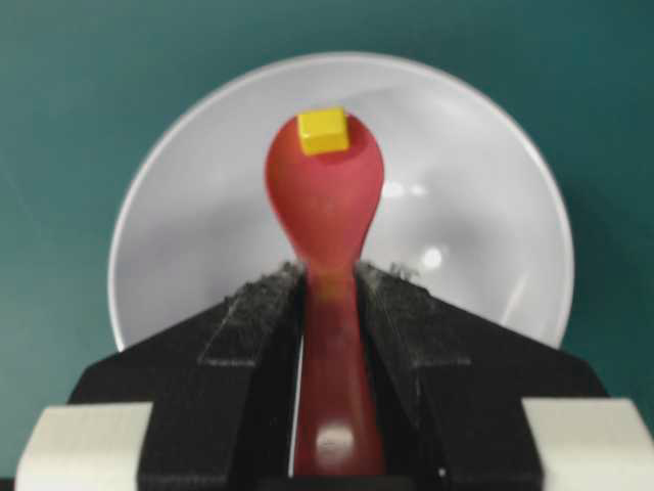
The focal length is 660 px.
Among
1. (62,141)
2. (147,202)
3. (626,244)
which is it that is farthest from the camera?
(62,141)

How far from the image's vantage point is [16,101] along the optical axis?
32.9 cm

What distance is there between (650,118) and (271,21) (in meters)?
0.183

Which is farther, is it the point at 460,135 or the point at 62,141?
the point at 62,141

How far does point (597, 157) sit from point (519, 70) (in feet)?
0.181

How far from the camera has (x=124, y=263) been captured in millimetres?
223

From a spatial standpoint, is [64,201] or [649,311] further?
[64,201]

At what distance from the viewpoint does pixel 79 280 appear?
29.1cm

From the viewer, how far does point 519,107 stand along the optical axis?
301 millimetres

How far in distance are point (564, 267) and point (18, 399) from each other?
0.219 meters

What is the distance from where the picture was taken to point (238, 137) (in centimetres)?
25.3

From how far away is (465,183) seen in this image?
24.9 cm

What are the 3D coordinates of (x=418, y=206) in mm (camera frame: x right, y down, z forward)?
(38, -20, 266)

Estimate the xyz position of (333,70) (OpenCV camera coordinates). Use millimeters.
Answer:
(4, -68, 245)

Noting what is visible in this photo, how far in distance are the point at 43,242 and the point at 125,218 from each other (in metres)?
0.094

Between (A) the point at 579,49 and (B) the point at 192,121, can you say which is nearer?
(B) the point at 192,121

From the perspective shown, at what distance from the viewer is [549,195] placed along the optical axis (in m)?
0.217

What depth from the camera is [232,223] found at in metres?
0.263

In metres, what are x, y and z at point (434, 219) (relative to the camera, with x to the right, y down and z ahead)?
(0.044, -0.014, 0.263)

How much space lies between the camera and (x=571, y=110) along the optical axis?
0.977 feet

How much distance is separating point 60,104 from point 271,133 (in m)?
0.130

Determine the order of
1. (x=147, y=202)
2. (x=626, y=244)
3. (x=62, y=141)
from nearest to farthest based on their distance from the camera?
(x=147, y=202) < (x=626, y=244) < (x=62, y=141)

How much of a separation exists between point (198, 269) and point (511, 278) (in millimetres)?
115
